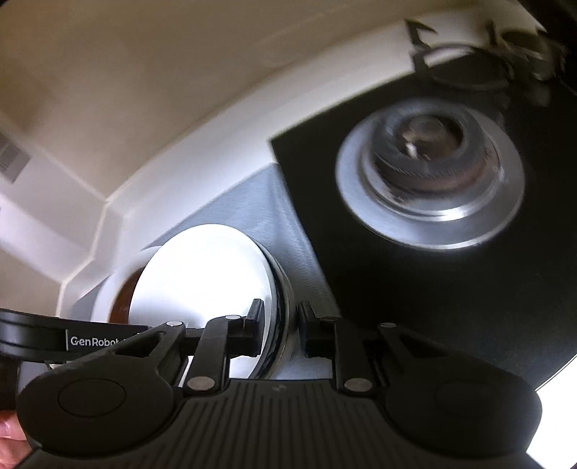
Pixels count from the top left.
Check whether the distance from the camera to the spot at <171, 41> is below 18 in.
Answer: Yes
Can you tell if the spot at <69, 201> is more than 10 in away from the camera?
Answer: Yes
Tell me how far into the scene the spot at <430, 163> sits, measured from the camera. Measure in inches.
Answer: 7.4 in
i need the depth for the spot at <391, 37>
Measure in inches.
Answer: 12.9 in
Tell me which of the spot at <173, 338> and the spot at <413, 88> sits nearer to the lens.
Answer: The spot at <173, 338>
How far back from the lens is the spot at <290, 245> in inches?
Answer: 10.0 in
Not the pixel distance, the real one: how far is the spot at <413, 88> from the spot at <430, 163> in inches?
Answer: 7.4 in
